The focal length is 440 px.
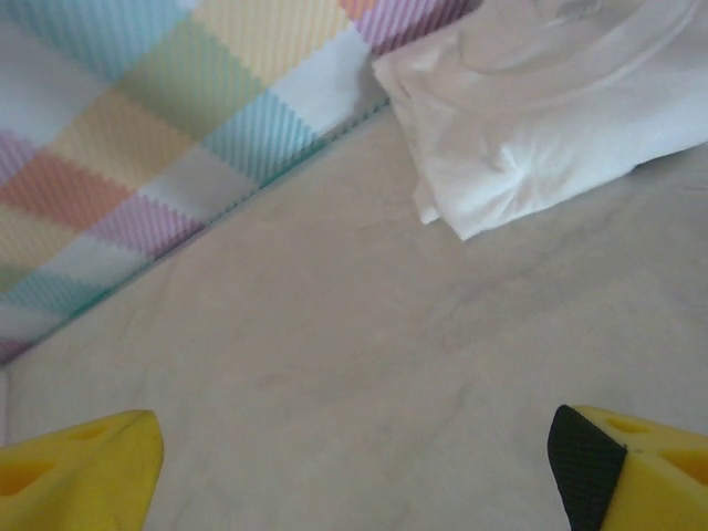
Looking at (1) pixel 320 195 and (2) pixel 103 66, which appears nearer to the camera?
(2) pixel 103 66

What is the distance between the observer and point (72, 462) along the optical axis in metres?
0.07

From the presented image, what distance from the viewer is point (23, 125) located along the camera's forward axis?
13.35 inches

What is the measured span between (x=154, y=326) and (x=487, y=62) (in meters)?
0.42

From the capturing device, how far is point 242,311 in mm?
423

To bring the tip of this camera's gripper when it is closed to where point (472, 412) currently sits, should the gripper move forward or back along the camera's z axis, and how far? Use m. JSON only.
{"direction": "forward", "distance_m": 0.204}

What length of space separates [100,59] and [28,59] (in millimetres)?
44

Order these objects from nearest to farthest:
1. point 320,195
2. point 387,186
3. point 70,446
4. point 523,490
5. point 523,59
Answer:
point 70,446 < point 523,490 < point 523,59 < point 387,186 < point 320,195

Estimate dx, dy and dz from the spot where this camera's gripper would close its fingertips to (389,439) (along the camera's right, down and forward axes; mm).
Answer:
(29, 92, 227)

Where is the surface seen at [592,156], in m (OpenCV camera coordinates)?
(0.157, -0.071, 0.278)

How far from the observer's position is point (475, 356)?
1.005 feet

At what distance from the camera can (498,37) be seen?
347mm

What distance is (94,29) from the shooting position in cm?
29.4

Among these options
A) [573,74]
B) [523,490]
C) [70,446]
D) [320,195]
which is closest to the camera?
[70,446]

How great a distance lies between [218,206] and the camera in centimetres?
48.6

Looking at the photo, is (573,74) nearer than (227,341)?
Yes

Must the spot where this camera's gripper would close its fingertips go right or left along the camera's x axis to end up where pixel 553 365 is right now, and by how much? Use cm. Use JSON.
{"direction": "right", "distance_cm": 13.1}

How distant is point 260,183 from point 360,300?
19.2 cm

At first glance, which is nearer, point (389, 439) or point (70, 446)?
point (70, 446)

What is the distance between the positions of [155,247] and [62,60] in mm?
243

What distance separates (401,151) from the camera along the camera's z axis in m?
0.39

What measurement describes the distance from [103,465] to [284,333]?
319mm

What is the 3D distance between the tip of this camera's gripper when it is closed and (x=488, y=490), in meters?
0.23

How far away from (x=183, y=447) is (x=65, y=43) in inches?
13.75

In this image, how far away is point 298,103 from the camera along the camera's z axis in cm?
39.6

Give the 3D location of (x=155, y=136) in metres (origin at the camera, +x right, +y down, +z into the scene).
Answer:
(-0.171, -0.116, 0.383)

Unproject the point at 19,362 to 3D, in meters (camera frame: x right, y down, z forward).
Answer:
(-0.461, 0.133, 0.602)
